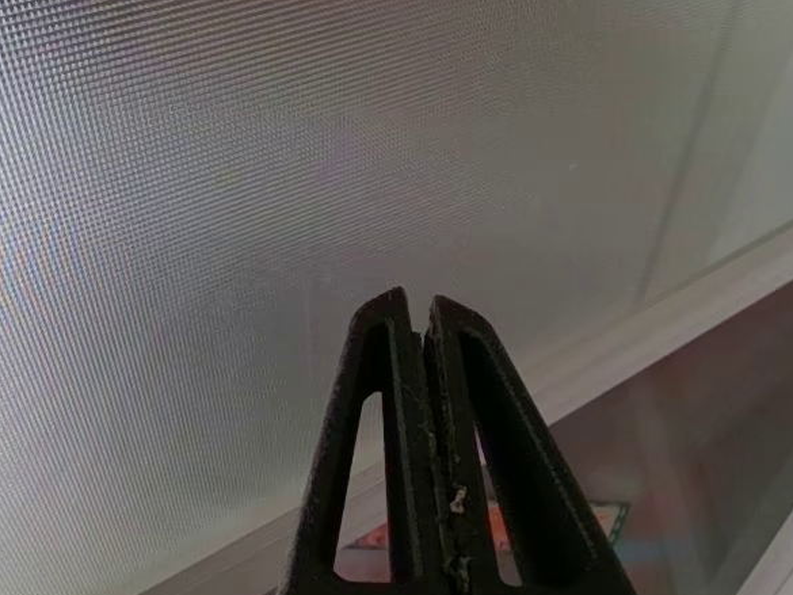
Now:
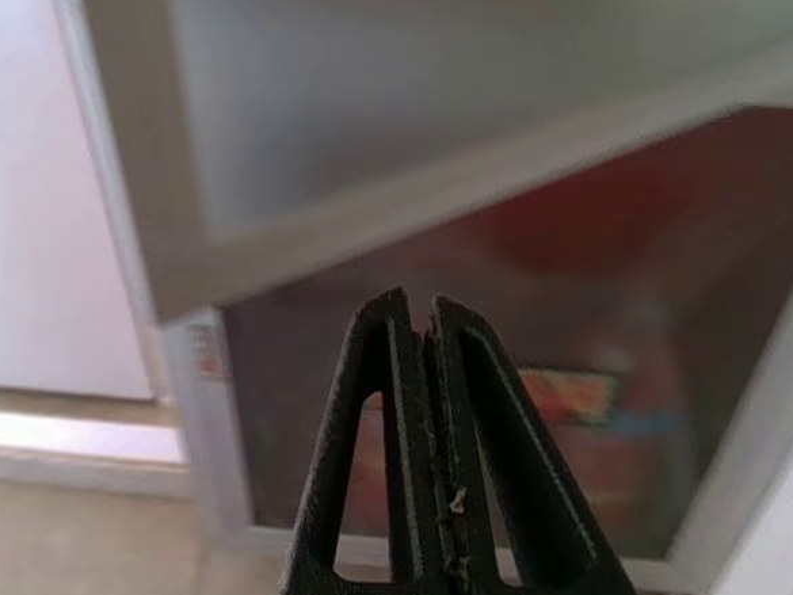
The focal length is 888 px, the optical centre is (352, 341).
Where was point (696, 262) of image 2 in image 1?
[728, 381]
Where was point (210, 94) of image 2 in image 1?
out of view
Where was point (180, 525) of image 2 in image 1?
out of view
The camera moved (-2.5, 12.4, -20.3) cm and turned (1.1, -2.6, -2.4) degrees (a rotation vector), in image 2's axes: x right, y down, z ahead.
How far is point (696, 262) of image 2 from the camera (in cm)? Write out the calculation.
Same point in image 1: (728, 381)
Lens distortion: small
With the camera's turn undone = (728, 381) rotated by (-1.1, 2.6, 2.4) degrees = (775, 416)
Parallax in y = 416 - 262 = 154 px
Pixels from centre = 416 - 341 = 75 px
Depth = (focal length * move down - pixels from centre * move ahead) / parallax = (888 * 12.4 - 75 * (-20.3)) / 154 = (11011.2 - (-1522.5)) / 154 = 12533.7 / 154 = 81.4 cm
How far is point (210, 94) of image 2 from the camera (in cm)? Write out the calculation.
Same point in image 1: out of view, so can't triangulate
Estimated depth: about 35.4 cm
